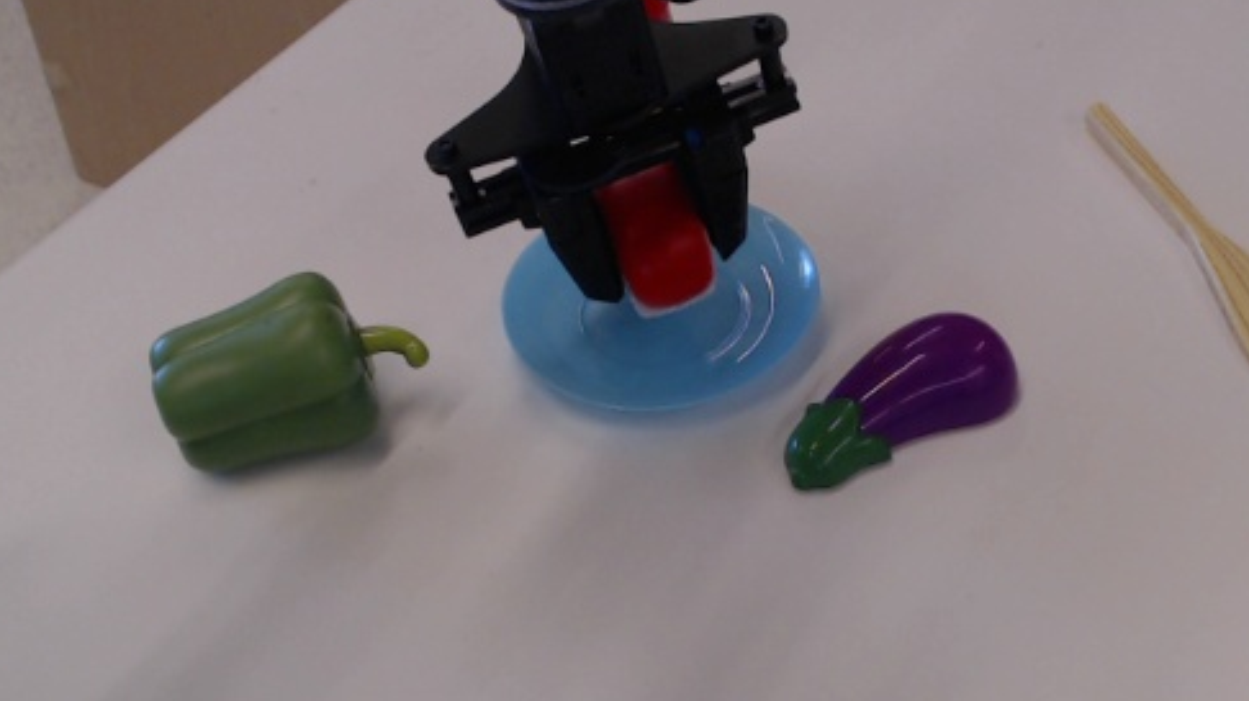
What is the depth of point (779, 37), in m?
0.43
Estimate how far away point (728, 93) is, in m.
0.43
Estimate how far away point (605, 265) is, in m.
0.45
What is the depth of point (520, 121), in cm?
42.2
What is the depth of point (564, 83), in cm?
40.2
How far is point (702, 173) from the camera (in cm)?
44.6
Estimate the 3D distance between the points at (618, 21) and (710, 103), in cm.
4.7
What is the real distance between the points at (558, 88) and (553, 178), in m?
0.03
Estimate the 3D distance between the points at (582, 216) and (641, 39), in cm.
5.7
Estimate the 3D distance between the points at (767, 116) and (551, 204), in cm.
6.8
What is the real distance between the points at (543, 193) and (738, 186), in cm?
5.8
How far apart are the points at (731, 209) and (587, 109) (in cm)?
6.1
